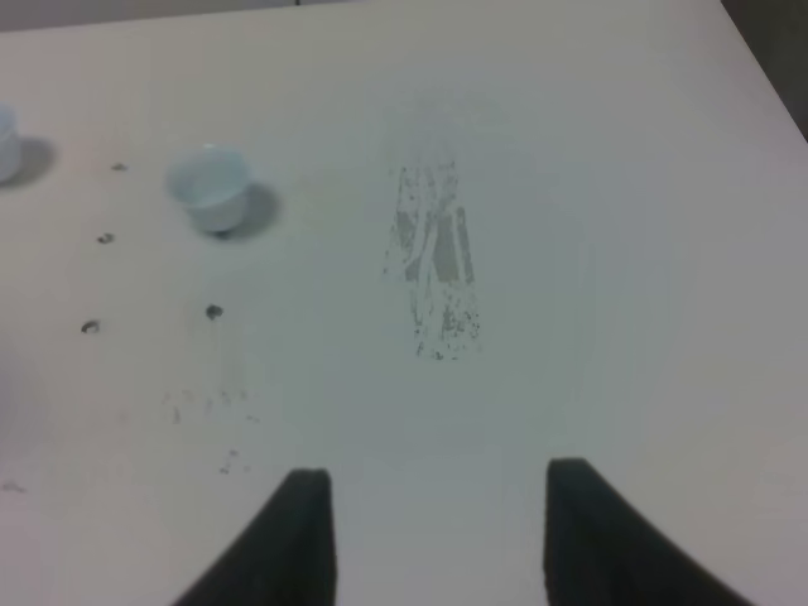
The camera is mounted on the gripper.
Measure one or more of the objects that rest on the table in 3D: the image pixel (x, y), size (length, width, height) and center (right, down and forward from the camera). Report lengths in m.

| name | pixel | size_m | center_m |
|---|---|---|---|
| white cup | [211, 184] | [0.049, 0.047, 0.042] | [-0.123, -0.068, 0.510] |

